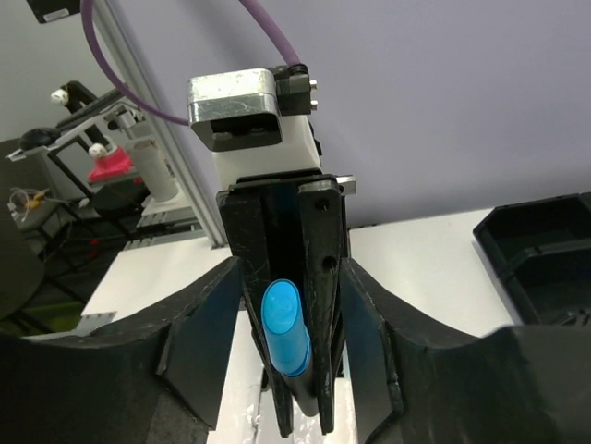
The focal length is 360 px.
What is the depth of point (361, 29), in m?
0.606
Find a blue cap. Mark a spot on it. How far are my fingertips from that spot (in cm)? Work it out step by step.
Where the fingertips would meet: pixel (289, 266), depth ~ 14.9 cm
Blue cap: pixel (286, 332), depth ~ 13.2 cm
Forward = object depth - fingertip depth = 13.2 - 14.9 = -1.7 cm
Right of the fingertips ~ 0.0 cm
Down from the fingertips ~ 2.2 cm
Total distance = sqrt(forward**2 + right**2 + down**2) = sqrt((-1.7)**2 + 0.0**2 + 2.2**2) = 2.8 cm
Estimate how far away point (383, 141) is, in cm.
73.4
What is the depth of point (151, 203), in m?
1.149
